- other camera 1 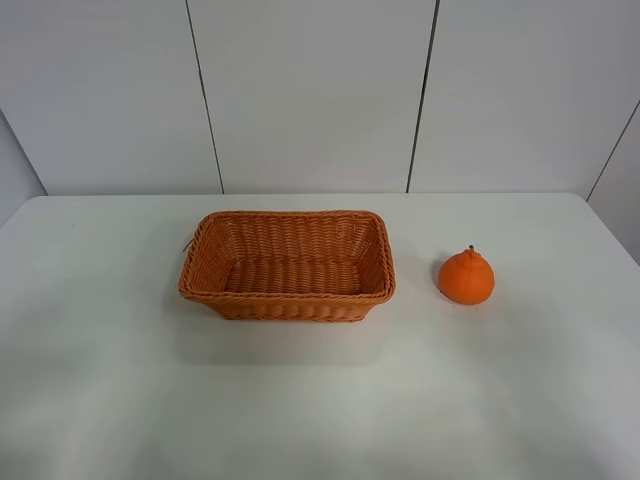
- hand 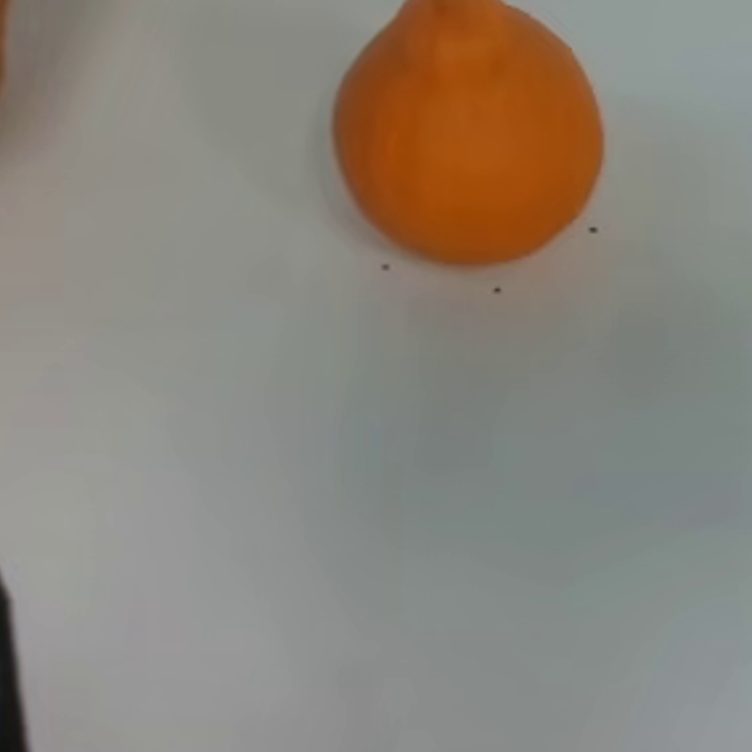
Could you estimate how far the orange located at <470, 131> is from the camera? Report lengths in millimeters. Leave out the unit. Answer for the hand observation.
447
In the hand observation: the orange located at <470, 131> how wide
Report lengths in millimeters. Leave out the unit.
81
